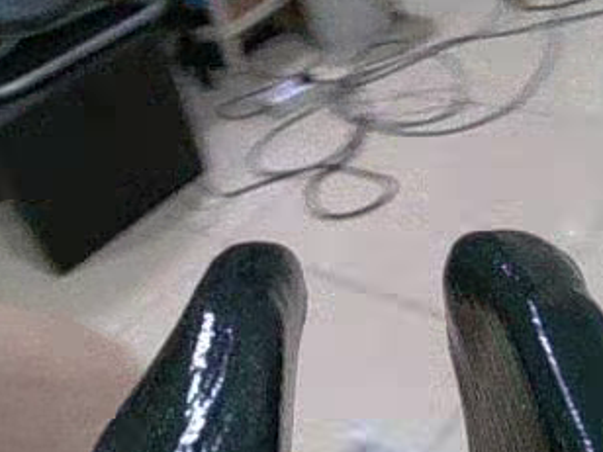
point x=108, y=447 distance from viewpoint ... 0.066 metres
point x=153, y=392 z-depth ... 0.069 metres
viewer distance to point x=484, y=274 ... 0.086 metres
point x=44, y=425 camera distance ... 0.564 metres
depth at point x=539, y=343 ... 0.072 metres
